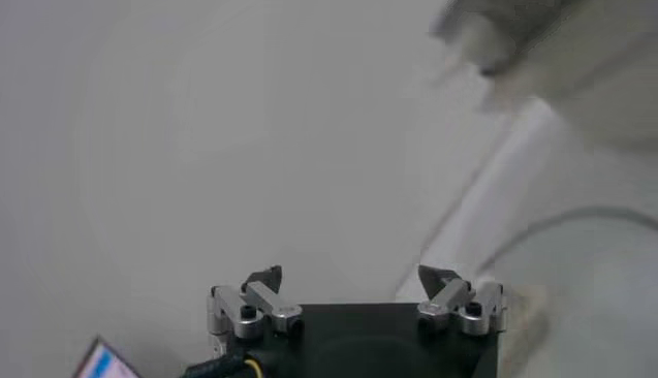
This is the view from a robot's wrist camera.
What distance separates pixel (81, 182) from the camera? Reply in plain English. Pixel (81, 182) sits about 70.3 centimeters away.
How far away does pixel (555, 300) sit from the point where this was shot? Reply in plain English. 29.3 centimeters or so.
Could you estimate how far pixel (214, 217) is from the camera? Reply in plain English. 68.9 centimeters, roughly.
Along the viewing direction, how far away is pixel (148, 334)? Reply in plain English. Pixel (148, 334) sits about 72.9 centimeters away.
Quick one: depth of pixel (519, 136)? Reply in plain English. 56.6 centimeters from the camera.
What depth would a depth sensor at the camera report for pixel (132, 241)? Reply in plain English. The camera is 70.8 centimeters from pixel (132, 241).
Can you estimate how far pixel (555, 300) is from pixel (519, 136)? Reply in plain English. Roughly 35.2 centimeters in a straight line.
